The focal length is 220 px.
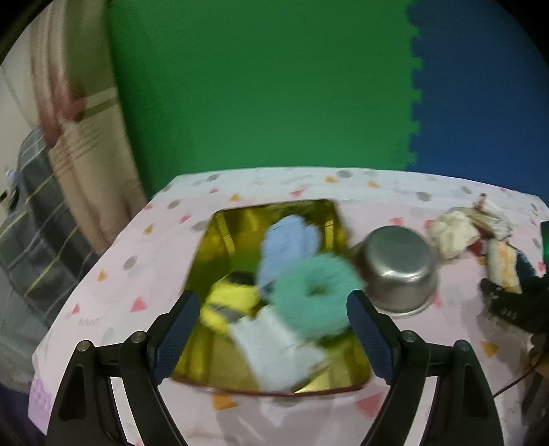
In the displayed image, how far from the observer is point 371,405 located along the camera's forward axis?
124 mm

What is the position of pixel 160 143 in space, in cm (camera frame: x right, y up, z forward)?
(-33.8, 24.2, 54.9)

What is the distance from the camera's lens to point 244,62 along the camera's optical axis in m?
0.371

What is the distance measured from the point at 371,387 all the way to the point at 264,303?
0.147 m

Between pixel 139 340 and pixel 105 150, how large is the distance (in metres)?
0.554

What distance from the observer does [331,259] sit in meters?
0.194

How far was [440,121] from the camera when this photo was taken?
32.5 cm

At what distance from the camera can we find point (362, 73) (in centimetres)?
32.8

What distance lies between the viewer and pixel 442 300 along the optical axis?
0.608 ft

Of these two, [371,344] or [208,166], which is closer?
[371,344]

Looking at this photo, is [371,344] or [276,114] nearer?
[371,344]

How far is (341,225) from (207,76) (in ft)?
1.483

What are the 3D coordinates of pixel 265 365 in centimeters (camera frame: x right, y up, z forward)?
(-0.8, -11.5, 14.6)

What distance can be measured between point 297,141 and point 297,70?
16.5cm

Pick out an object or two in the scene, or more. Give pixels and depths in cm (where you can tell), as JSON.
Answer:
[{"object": "teal fluffy ring", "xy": [318, 292]}, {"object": "gold tray", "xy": [222, 228], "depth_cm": 31.9}, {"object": "white cloth", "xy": [278, 350], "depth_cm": 15.7}]

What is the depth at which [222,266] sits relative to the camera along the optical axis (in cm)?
28.6

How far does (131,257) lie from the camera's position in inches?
13.06

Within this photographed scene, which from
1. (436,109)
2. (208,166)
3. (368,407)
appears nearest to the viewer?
(368,407)
